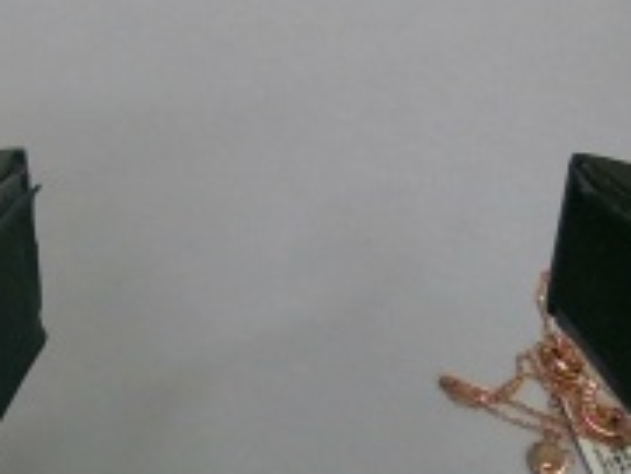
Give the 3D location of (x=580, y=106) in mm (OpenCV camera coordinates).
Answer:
(72, -36, 214)

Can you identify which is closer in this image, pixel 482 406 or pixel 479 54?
pixel 482 406

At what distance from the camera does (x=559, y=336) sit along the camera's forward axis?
16.9 cm

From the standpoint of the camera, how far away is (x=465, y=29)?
0.221 m

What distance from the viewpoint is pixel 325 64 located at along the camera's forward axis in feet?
0.647

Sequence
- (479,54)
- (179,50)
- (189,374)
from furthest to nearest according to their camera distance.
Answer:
(479,54) > (179,50) > (189,374)

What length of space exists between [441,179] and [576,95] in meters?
0.058

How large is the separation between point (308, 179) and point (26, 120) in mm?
65

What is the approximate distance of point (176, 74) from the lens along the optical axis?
0.181 metres

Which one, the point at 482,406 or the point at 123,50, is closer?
the point at 482,406

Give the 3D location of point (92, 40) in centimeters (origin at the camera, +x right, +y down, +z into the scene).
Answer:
(-5.5, -4.8, 18.1)

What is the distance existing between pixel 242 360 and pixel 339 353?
0.065 feet

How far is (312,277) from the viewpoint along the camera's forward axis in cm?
16.0

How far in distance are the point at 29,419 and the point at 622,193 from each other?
0.100 m

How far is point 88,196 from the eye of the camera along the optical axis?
0.156 meters

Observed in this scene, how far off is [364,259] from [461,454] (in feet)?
0.146

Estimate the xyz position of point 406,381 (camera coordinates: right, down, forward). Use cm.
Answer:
(1.7, 2.9, 15.3)

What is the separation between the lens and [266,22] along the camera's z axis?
0.200 meters

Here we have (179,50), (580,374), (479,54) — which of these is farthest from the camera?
(479,54)

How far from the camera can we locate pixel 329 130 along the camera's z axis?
0.184 metres

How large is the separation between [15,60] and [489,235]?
118 mm

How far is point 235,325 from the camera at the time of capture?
0.490 feet

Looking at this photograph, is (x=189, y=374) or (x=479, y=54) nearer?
(x=189, y=374)
